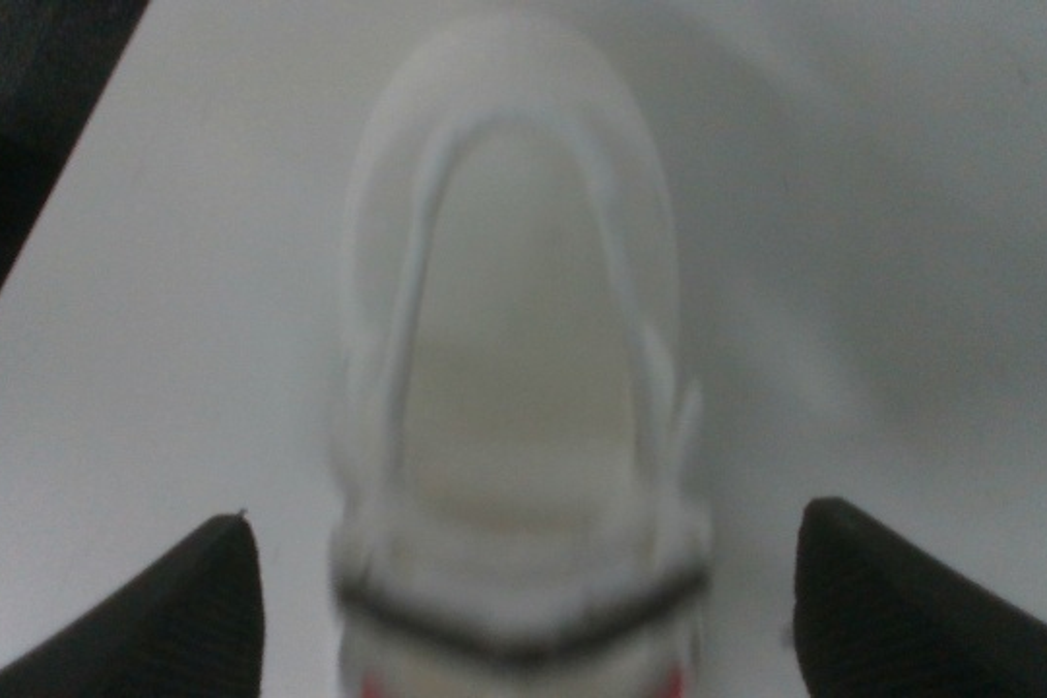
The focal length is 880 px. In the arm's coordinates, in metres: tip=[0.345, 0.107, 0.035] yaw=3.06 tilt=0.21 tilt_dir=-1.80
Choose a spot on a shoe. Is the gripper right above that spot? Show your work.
Shoe: pixel (508, 369)
Spot straight below the gripper: (521, 484)
Gap right in the picture ~ -0.002 m
Gap up in the picture ~ 0.020 m
Picture right, in the arm's axes = (cos(yaw), sin(yaw)) = (cos(3.06), sin(3.06)) = (-0.997, 0.082)
Picture up, in the arm's axes = (-sin(yaw), cos(yaw)) = (-0.082, -0.997)
Move = gap right * picture right + gap up * picture up = -0.002 * (-0.997, 0.082) + 0.020 * (-0.082, -0.997) = (0.000, -0.020) m
Target = tip + move = (0.345, 0.107) + (0.000, -0.020) = (0.345, 0.087) m
Distance to move = sqrt(0.000**2 + (-0.020)**2) = 0.02000 m
Lined up (within 0.02 m)? 0.02000 >= 0.02, so no
